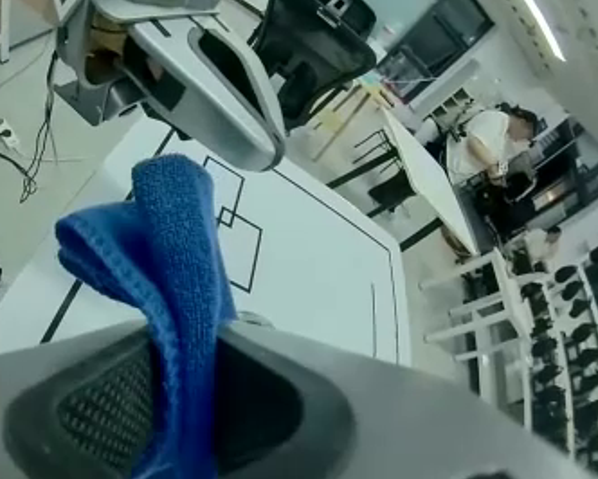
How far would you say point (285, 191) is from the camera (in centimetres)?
47.5

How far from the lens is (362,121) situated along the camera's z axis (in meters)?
3.485

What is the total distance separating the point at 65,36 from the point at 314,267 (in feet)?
1.392

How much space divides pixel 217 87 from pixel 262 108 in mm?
34

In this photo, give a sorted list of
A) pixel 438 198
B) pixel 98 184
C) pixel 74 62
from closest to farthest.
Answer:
pixel 74 62 → pixel 98 184 → pixel 438 198

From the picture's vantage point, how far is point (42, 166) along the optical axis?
75.9 cm

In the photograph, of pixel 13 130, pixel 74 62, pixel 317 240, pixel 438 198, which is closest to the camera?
pixel 74 62

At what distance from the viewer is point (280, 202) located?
17.93 inches

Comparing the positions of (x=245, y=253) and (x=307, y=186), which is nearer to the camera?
(x=245, y=253)

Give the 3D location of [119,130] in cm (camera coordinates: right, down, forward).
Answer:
(-88.5, -55.2, 108.6)

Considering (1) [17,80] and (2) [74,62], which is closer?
(2) [74,62]

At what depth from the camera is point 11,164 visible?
64.6cm

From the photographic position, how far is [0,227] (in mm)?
589

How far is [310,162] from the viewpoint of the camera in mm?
2313

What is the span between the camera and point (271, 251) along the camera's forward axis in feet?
1.320

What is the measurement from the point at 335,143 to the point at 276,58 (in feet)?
5.647

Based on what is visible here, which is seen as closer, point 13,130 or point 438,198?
point 13,130

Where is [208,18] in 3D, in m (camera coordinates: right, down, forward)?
(-0.047, -0.141, 0.132)

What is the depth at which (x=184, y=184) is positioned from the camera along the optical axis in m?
0.085

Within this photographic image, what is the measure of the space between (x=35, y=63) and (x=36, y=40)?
253 mm

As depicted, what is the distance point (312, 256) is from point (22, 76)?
1629mm

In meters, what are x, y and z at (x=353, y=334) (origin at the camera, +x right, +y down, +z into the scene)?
(0.089, 0.147, 0.447)

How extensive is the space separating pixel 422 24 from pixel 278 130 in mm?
5105
